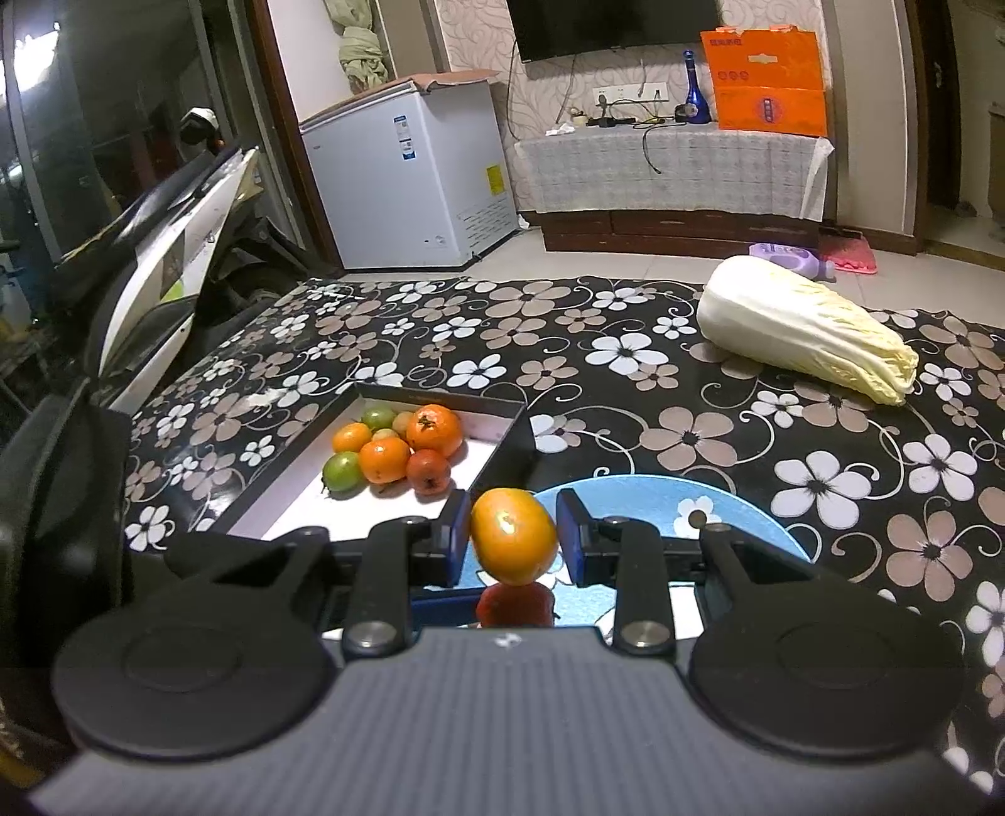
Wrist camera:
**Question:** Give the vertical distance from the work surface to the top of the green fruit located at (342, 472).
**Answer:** approximately 2.9 cm

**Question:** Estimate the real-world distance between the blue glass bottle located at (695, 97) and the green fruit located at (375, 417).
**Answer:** approximately 179.8 cm

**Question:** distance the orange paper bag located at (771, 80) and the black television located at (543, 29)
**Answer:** approximately 106.8 cm

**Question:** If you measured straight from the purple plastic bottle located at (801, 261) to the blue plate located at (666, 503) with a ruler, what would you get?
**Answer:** approximately 147.3 cm

